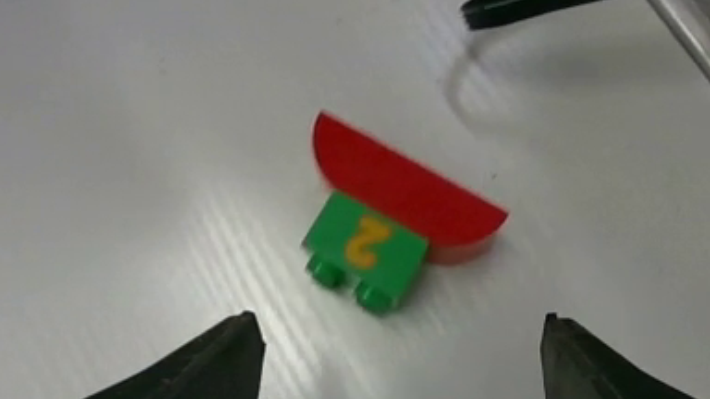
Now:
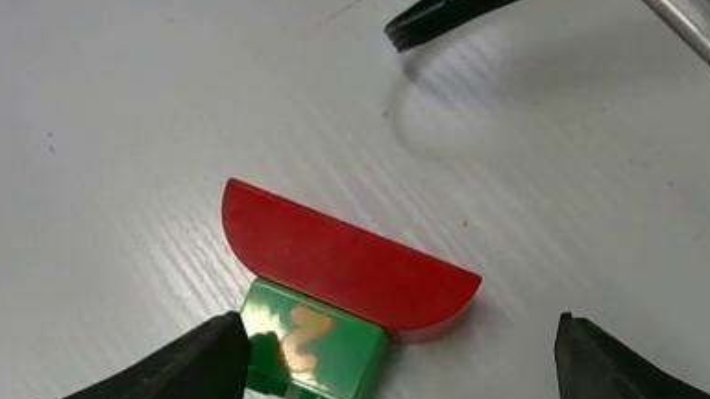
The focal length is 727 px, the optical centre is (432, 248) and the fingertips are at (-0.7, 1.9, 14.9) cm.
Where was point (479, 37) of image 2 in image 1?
[527, 32]
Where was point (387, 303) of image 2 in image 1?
[433, 224]
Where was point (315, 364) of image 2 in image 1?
[373, 262]
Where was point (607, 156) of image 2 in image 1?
[615, 139]
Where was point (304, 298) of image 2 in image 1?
[370, 210]
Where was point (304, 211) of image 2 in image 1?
[377, 144]
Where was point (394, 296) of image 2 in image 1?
[439, 219]
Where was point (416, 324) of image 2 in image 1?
[454, 242]
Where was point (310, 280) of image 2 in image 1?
[377, 197]
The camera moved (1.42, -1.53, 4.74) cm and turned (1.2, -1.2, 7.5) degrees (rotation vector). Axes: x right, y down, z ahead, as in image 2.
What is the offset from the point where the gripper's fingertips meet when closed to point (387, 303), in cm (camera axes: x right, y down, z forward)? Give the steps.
In image 1: (433, 224)
Lens distortion: small
Without the rotation = (433, 224) rotated by (-1.2, 1.2, -7.5) degrees = (446, 238)
Disparity in y = 238 − 303 = -65 px
Pixels from centre = 238 − 248 = -10 px
Depth = (focal length × move down − pixels from centre × move ahead) ÷ disparity = (727 × (-1.53) − (-10) × 4.74) ÷ (-65) = (-1112.31 − (-47.4)) ÷ (-65) = -1064.91 ÷ (-65) = 16.4 cm
Right of the camera = (x − centre x) × depth ÷ focal length = (387 − 432) × 16.4 ÷ 727 = -1.0 cm
Down from the camera = (y − centre y) × depth ÷ focal length = (303 − 248) × 16.4 ÷ 727 = 1.2 cm
From the fingertips = (right, down, depth) − fingertips = (-1.0, 1.2, 16.4) − (-0.7, 1.9, 14.9) = (-0.3, -0.7, 1.5) cm
Would closing now pinch that exact spot? maybe
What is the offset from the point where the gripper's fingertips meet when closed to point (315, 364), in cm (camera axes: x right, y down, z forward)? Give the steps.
In image 1: (373, 262)
Lens distortion: small
Without the rotation = (373, 262) rotated by (-1.2, 1.2, -7.5) degrees = (392, 284)
Disparity in y = 284 − 364 = -80 px
Pixels from centre = 284 − 248 = 36 px
Depth = (focal length × move down − pixels from centre × move ahead) ÷ disparity = (727 × (-1.53) − 36 × 4.74) ÷ (-80) = (-1112.31 − 170.64) ÷ (-80) = -1282.95 ÷ (-80) = 16.0 cm
Right of the camera = (x − centre x) × depth ÷ focal length = (315 − 432) × 16.0 ÷ 727 = -2.6 cm
Down from the camera = (y − centre y) × depth ÷ focal length = (364 − 248) × 16.0 ÷ 727 = 2.6 cm
From the fingertips = (right, down, depth) − fingertips = (-2.6, 2.6, 16.0) − (-0.7, 1.9, 14.9) = (-1.9, 0.7, 1.1) cm
Would closing now pinch that exact spot? maybe
